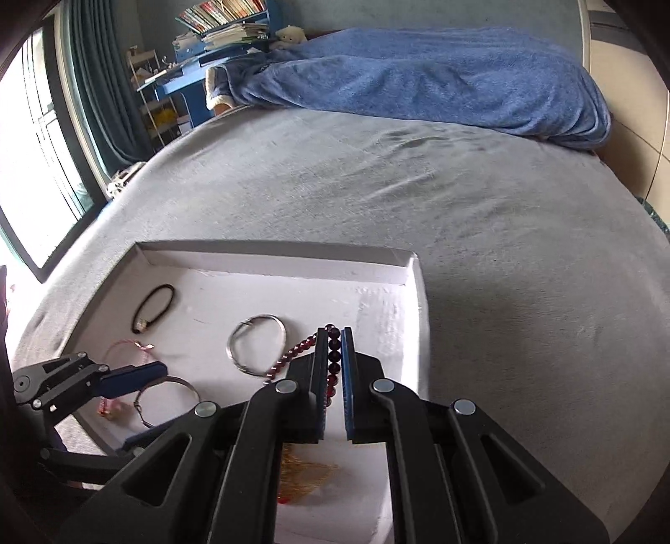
Query: Which one is more in the foreground, pixel <356, 315> or pixel <331, 140>?
Result: Pixel <356, 315>
Query: Which one is more in the foreground, pixel <309, 300> or pixel <459, 335>?
Result: Pixel <459, 335>
Query: Which one is more in the foreground, pixel <168, 161> or pixel <529, 155>?
Result: Pixel <529, 155>
Query: Give me the range from the camera to pixel <387, 157>. A rough figure will do.
Result: 361 mm
